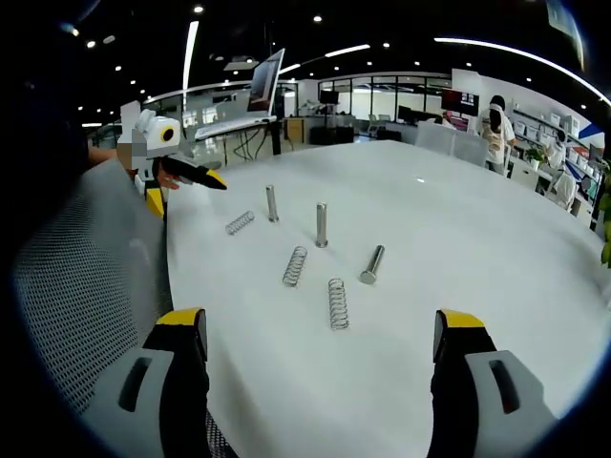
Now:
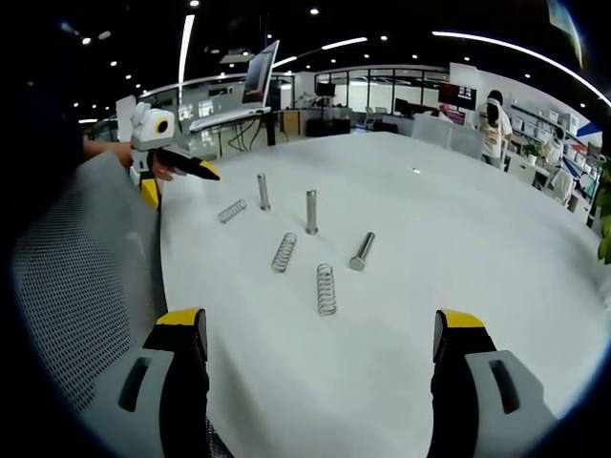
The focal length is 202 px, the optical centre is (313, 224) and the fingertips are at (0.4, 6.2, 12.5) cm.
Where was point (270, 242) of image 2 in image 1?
[280, 256]
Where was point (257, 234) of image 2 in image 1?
[265, 246]
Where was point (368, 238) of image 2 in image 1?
[378, 251]
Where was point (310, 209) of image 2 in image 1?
[320, 222]
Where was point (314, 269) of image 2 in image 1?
[326, 283]
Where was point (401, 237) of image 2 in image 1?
[409, 249]
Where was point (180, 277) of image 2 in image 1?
[188, 288]
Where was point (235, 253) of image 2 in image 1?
[244, 266]
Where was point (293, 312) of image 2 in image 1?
[305, 326]
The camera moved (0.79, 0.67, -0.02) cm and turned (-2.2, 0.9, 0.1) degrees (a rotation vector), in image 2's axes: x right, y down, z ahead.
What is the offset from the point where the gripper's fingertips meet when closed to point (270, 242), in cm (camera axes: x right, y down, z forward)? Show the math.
Match in image 1: (280, 256)
Lens distortion: small
With the camera's turn undone = (280, 256) rotated by (2.2, -0.9, -0.1) degrees = (277, 248)
Parallax in x = 277 − 270 = 7 px, too small to triangulate
Depth by eye ≈ 24.6 cm
Right of the camera = (x − centre x) × depth / focal length = (270 − 313) × 24.6 / 202 = -5.2 cm
Down from the camera = (y − centre y) × depth / focal length = (242 − 224) × 24.6 / 202 = 2.2 cm
Offset = (right, down, depth) − fingertips = (-5.2, 2.2, 24.6) − (0.4, 6.2, 12.5) = (-5.6, -4.0, 12.1) cm
Between the fingers? no
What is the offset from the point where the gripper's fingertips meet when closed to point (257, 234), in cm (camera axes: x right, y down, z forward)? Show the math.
Match in image 1: (265, 246)
Lens distortion: small
With the camera's turn undone = (265, 246) rotated by (2.2, -0.9, -0.1) degrees = (262, 238)
Parallax in x = 262 − 257 = 5 px, too small to triangulate
Depth by eye ≈ 26.2 cm
Right of the camera ≈ -7.5 cm
Down from the camera ≈ 1.2 cm
Offset = (right, down, depth) − fingertips = (-7.5, 1.2, 26.2) − (0.4, 6.2, 12.5) = (-7.9, -5.0, 13.7) cm
Between the fingers? no
